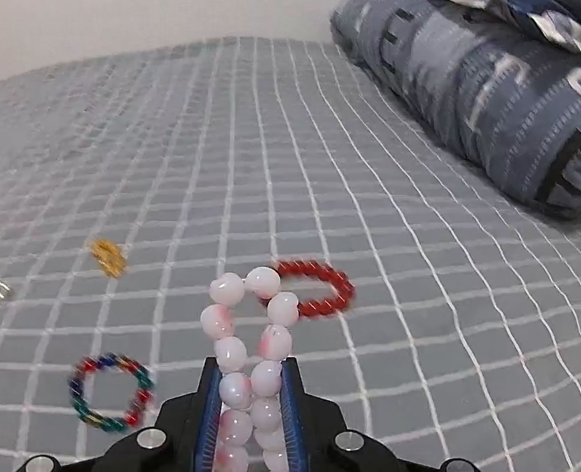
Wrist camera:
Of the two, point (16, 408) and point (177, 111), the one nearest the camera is point (16, 408).
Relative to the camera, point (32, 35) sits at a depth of 840 millimeters.
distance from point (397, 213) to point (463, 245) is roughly 88 millimeters
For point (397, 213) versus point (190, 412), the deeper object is point (397, 213).
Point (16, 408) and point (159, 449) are 227 millimeters apart.
